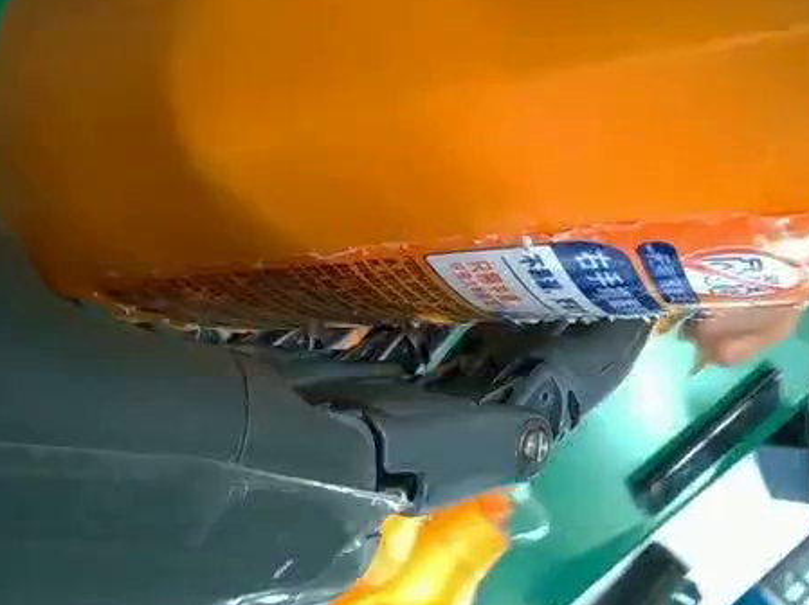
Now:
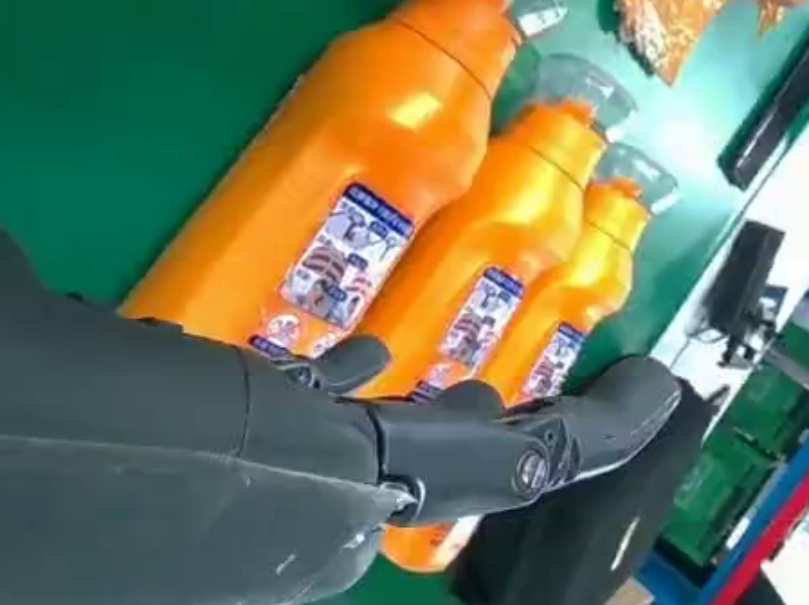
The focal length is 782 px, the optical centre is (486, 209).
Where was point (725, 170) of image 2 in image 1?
[634, 492]
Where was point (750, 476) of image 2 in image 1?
out of view
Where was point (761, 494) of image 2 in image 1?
out of view
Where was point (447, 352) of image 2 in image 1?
out of view
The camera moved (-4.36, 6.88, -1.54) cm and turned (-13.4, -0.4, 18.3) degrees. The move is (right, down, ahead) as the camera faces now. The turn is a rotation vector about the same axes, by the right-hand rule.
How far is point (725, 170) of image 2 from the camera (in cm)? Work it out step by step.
Same point in image 1: (634, 492)
Lens distortion: small
Corrected for the turn = (634, 492) rotated by (13.4, 0.4, -18.3) degrees = (682, 244)
Shift in y = 244 - 170 = 74 px
Pixels from centre = 244 - 209 = 35 px
Depth = (focal length × move down - pixels from centre × move ahead) / shift = (782 × 6.88 - 35 × (-1.54)) / 74 = (5380.16 - (-53.9)) / 74 = 5434.06 / 74 = 73.4 cm
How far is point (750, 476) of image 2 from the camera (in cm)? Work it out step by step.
Same point in image 1: out of view, so can't triangulate
Depth by eye ≈ 260.3 cm
